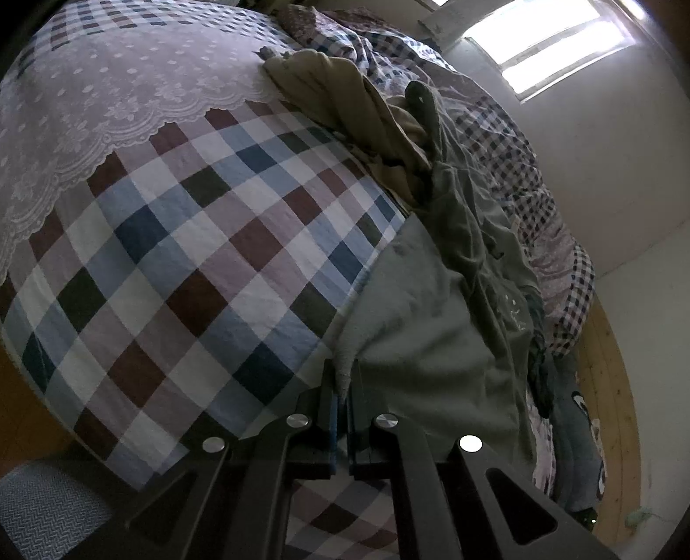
- distance camera the point at x=418, y=110
(in centimeters)
= 32.3
- distance camera the point at x=449, y=377
(in centimeters)
= 19.9
- distance camera the point at x=354, y=82
(in centimeters)
= 21.4
- distance camera the point at x=232, y=429
(in centimeters)
= 11.0
- distance camera the point at x=282, y=193
(in centimeters)
= 17.2
- distance camera the point at x=406, y=290
(in centimeters)
= 21.4
